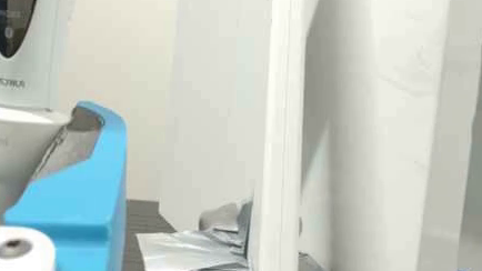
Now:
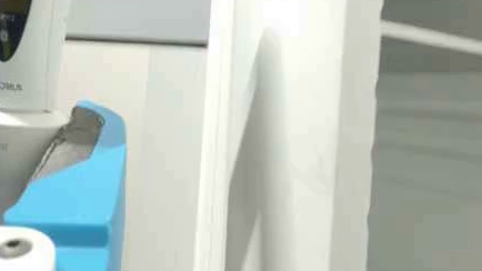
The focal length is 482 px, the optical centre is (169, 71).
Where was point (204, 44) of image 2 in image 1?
out of view
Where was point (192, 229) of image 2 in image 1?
[240, 148]
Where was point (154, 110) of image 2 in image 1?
[189, 25]
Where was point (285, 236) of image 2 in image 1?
[365, 149]
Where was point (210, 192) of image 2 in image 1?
[281, 97]
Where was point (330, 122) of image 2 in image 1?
[437, 8]
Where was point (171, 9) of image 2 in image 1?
out of view
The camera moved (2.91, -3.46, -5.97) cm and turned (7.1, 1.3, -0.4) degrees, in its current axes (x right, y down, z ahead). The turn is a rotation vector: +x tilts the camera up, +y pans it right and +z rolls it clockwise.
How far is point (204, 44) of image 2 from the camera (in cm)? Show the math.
Match in image 1: out of view, so can't triangulate
Estimated depth ≈ 37.9 cm
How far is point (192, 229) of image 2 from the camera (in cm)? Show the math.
Match in image 1: (240, 148)
Lens distortion: small
Corrected for the turn = (240, 148) rotated by (-7.1, -1.3, 0.4) degrees = (230, 211)
Disparity in x = 230 - 192 = 38 px
Pixels from centre = 230 - 169 = 61 px
Depth = (focal length * move right - pixels from centre * move ahead) / disparity = (482 * 2.91 - 61 * (-5.97)) / 38 = (1402.62 - (-364.17)) / 38 = 1766.79 / 38 = 46.5 cm
